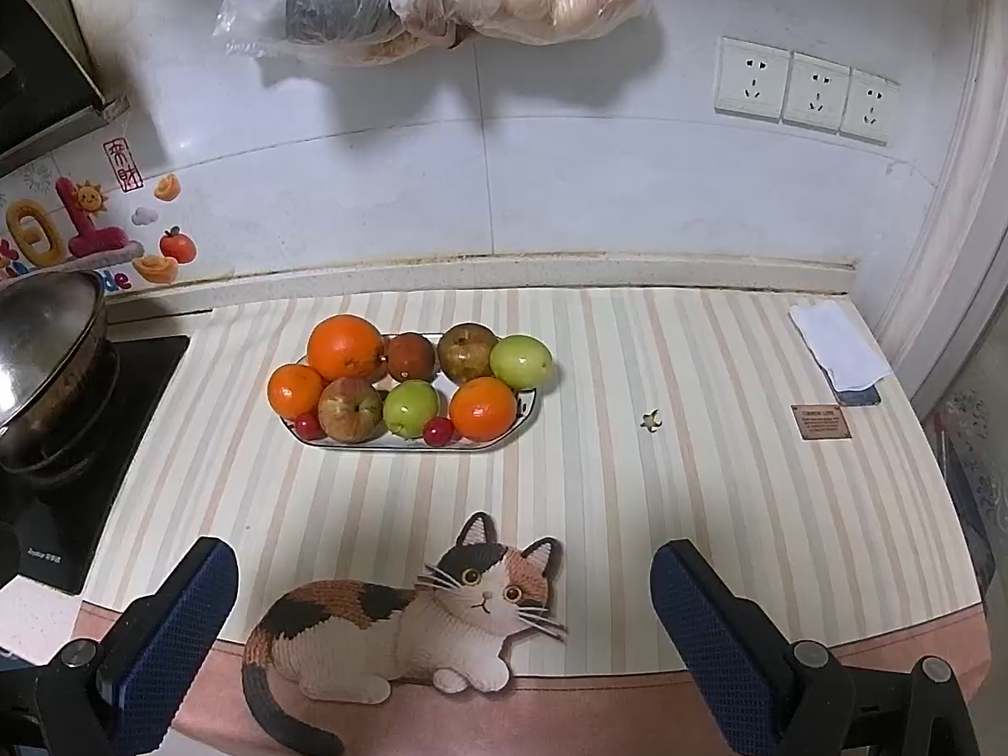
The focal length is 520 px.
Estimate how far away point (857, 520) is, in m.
0.388
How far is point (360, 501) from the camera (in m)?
0.493
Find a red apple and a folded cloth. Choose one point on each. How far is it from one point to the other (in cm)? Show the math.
Red apple: pixel (350, 411), depth ≈ 48.9 cm
Folded cloth: pixel (838, 345), depth ≈ 50.9 cm
Offset across the image ≈ 59.2 cm
Depth offset = 50.9 - 48.9 = 2.0 cm
Distance = sqrt(offset across the image^2 + depth offset^2) = sqrt(59.2^2 + 2.0^2) = 59.2 cm
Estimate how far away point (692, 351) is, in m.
0.560
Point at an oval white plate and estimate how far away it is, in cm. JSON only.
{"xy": [524, 408], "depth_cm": 51.1}
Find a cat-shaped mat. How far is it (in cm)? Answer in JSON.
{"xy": [413, 624], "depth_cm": 40.7}
